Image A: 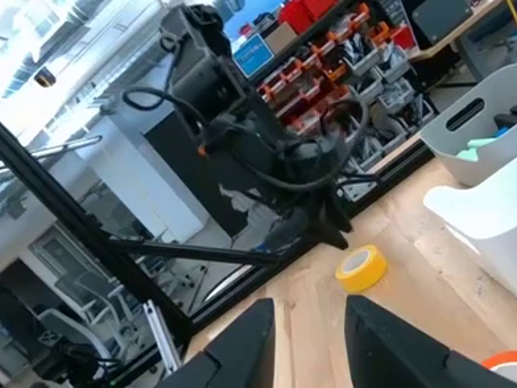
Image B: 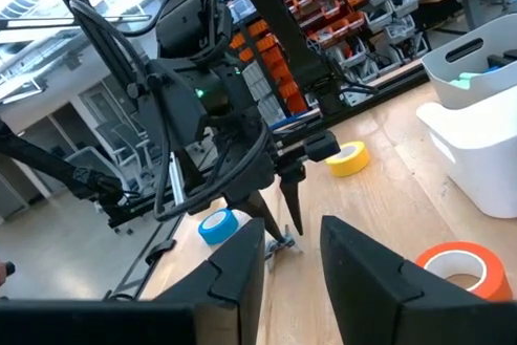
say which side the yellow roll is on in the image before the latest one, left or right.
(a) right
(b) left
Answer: (a) right
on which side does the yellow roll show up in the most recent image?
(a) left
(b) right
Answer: (b) right
